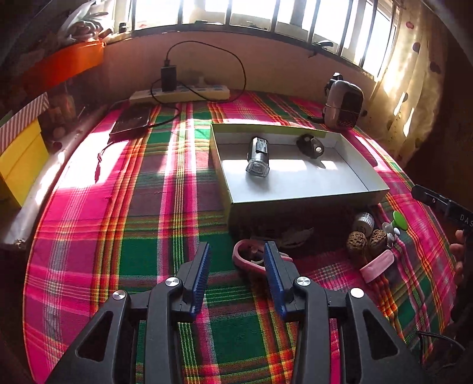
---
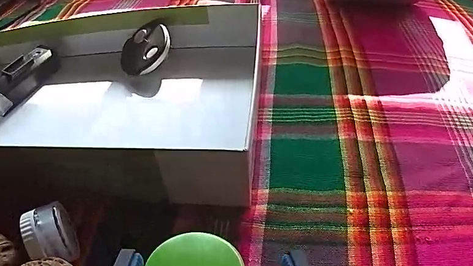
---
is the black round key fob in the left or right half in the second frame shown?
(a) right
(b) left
(b) left
